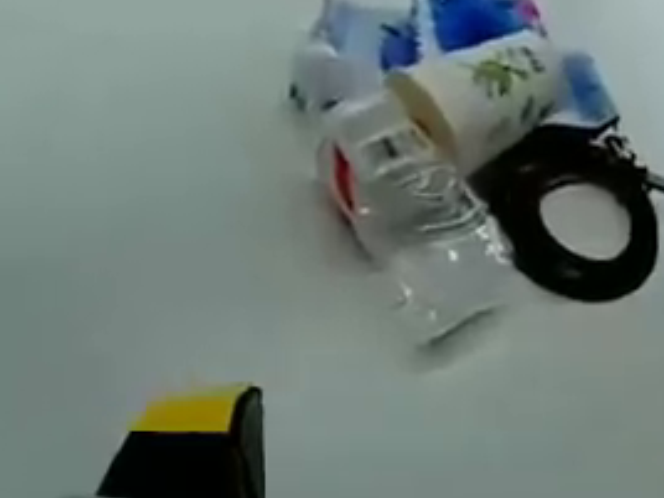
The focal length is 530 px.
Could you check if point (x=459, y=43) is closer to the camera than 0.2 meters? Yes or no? no
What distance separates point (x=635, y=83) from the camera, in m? 0.366 meters, roughly.
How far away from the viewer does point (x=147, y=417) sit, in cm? It's about 10.4 centimeters away.
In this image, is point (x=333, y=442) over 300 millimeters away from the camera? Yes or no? no
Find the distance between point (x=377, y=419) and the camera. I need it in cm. It's 22.9 centimeters away.
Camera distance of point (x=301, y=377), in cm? It's roughly 23.9 centimeters from the lens.
